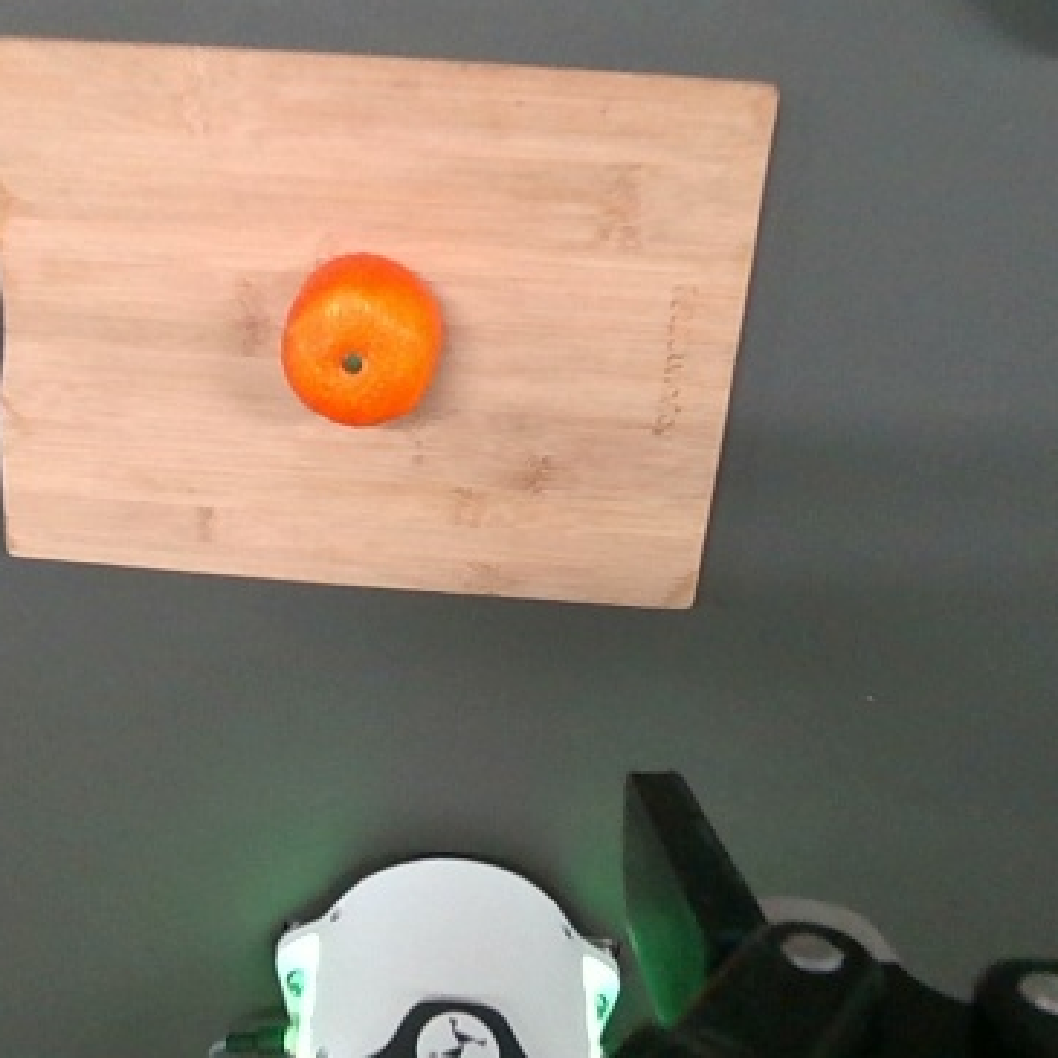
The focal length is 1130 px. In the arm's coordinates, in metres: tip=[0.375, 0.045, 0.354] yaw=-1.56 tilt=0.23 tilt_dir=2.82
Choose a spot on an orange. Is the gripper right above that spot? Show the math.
Orange: at (366, 331)
Where the gripper would land: (397, 362)
Gap right in the picture ≈ -0.012 m
Gap up in the picture ≈ 0.012 m
Picture right, in the arm's axes = (cos(yaw), sin(yaw)) = (cos(-1.56), sin(-1.56)) = (0.011, -1.000)
Picture up, in the arm's axes = (-sin(yaw), cos(yaw)) = (1.000, 0.011)
Move = gap right * picture right + gap up * picture up = -0.012 * (0.011, -1.000) + 0.012 * (1.000, 0.011) = (0.012, 0.012) m
Goal = tip + move = (0.375, 0.045) + (0.012, 0.012) = (0.387, 0.057) m
Distance to move = sqrt(0.012^2 + 0.012^2) = 0.017 m
Lined up (within 0.02 m)? 0.017 < 0.02, so yes
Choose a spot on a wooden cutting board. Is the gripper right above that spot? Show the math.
Wooden cutting board: at (572, 207)
Where the gripper would land: (397, 362)
Gap right in the picture ≈ 0.072 m
Gap up in the picture ≈ 0.053 m
Picture right, in the arm's axes = (cos(yaw), sin(yaw)) = (cos(-1.56), sin(-1.56)) = (0.011, -1.000)
Picture up, in the arm's axes = (-sin(yaw), cos(yaw)) = (1.000, 0.011)
Move = gap right * picture right + gap up * picture up = 0.072 * (0.011, -1.000) + 0.053 * (1.000, 0.011) = (0.054, -0.071) m
Goal = tip + move = (0.375, 0.045) + (0.054, -0.071) = (0.429, -0.026) m
Distance to move = sqrt(0.054^2 + (-0.071)^2) = 0.089 m
Lined up (within 0.02 m)? 0.089 >= 0.02, so no
